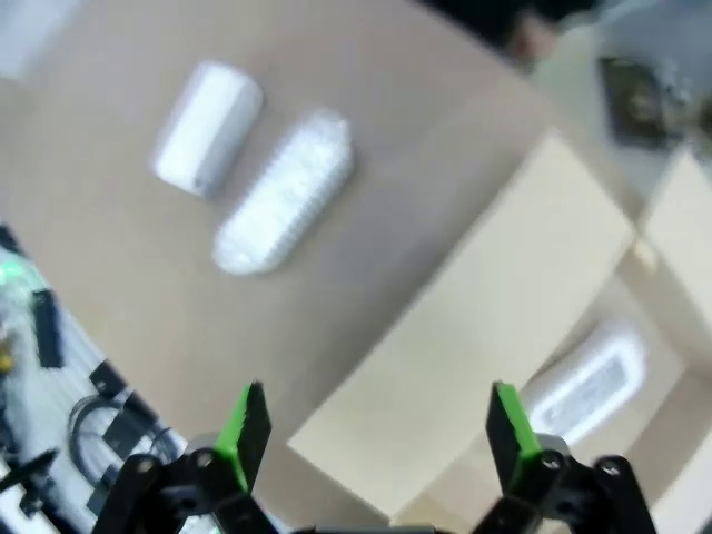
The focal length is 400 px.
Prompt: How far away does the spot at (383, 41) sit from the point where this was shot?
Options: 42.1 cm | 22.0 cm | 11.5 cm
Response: 42.1 cm

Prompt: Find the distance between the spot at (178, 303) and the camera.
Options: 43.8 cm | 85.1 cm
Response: 43.8 cm

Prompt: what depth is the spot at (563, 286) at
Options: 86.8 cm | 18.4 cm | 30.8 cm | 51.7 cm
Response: 30.8 cm

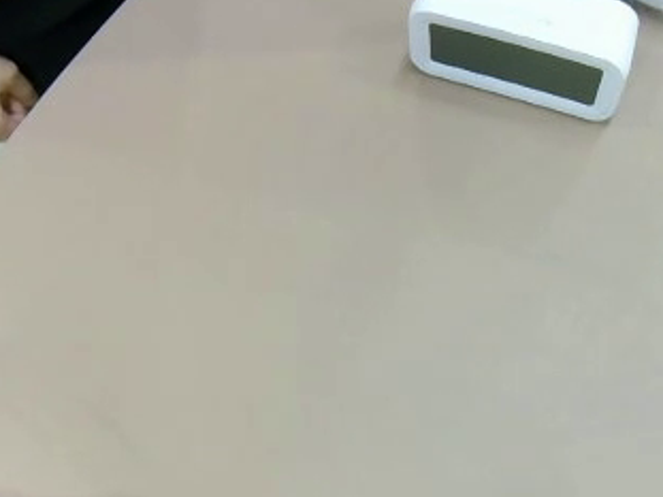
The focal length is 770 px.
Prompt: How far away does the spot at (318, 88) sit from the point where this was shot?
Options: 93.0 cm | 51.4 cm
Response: 51.4 cm

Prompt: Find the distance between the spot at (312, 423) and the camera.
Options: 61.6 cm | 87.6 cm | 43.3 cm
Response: 43.3 cm

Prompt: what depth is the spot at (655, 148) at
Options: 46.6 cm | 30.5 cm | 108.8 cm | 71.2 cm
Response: 46.6 cm

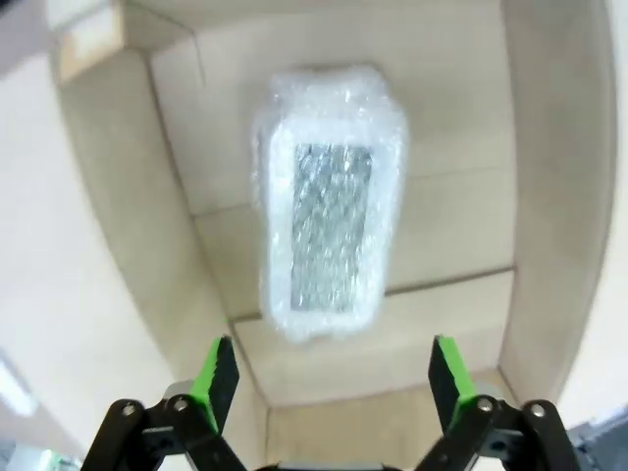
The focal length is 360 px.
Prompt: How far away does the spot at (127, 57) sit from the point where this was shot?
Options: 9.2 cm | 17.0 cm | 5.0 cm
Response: 17.0 cm

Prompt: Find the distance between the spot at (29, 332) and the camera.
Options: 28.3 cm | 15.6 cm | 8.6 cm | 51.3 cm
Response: 15.6 cm

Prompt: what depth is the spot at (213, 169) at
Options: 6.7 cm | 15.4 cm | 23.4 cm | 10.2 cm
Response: 23.4 cm

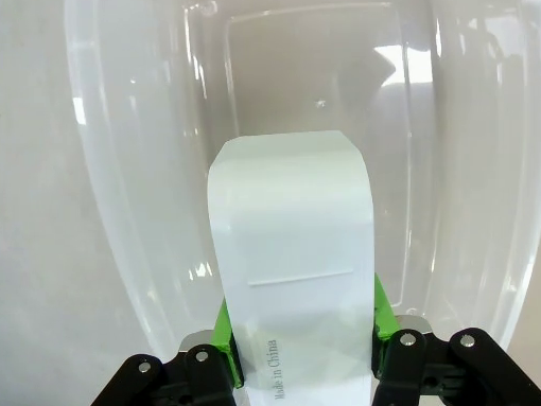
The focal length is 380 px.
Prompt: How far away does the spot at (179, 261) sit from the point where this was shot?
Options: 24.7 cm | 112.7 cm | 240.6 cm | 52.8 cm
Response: 24.7 cm

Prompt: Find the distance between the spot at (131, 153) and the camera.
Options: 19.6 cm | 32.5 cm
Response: 19.6 cm

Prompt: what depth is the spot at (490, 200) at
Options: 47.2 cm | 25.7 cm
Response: 25.7 cm

